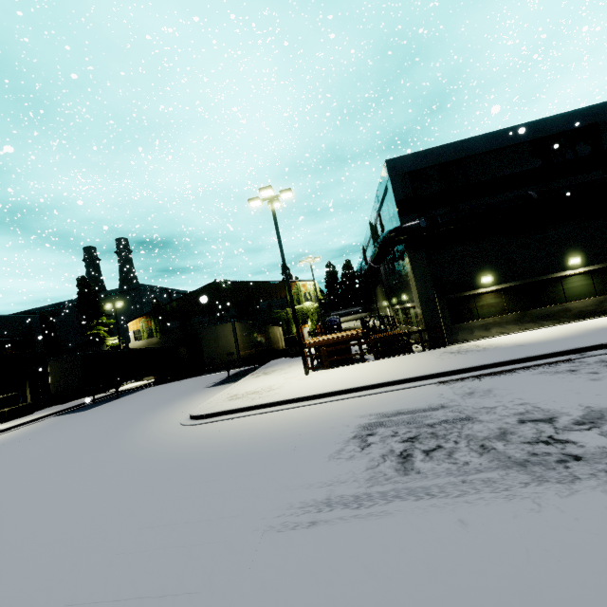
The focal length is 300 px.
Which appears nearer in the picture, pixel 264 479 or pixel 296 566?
pixel 296 566

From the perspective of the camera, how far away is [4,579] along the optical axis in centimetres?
466

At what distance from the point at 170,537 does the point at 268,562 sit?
6.51ft

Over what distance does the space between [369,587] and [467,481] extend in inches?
93.8

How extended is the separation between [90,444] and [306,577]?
12.1m

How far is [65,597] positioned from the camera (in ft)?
13.2

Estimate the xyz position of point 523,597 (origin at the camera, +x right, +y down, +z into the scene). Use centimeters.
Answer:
(205, 274, 283)

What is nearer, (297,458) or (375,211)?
(297,458)

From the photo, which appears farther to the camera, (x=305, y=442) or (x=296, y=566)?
(x=305, y=442)

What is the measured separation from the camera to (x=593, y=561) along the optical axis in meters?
3.03

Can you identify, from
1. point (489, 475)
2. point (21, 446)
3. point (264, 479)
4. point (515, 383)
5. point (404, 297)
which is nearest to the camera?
point (489, 475)

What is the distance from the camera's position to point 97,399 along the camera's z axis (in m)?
26.6

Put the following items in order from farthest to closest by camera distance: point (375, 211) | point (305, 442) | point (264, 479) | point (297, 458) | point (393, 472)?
point (375, 211) > point (305, 442) > point (297, 458) > point (264, 479) > point (393, 472)

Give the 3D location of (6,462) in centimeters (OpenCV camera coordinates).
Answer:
(-1160, 620, 1184)

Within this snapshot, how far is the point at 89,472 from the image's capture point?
869cm

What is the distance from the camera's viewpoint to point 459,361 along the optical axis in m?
11.8

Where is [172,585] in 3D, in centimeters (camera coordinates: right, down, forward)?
(-166, 358, 385)

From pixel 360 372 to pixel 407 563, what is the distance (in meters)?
10.4

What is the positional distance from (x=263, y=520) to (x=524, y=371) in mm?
9248

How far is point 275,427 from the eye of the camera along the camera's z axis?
9.30 meters

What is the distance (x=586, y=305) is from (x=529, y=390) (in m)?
12.2

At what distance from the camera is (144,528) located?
5242 mm

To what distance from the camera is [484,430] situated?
630cm
